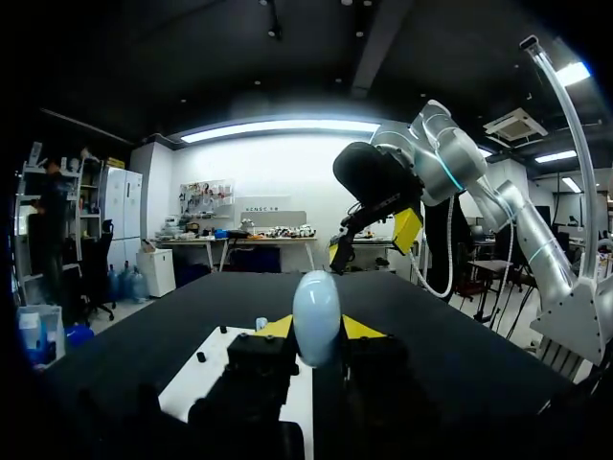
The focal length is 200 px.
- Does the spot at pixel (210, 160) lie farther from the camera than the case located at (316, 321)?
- Yep.
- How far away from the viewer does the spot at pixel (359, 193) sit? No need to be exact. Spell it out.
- Twenty-seven centimetres.
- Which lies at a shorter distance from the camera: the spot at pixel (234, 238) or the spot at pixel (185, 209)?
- The spot at pixel (234, 238).
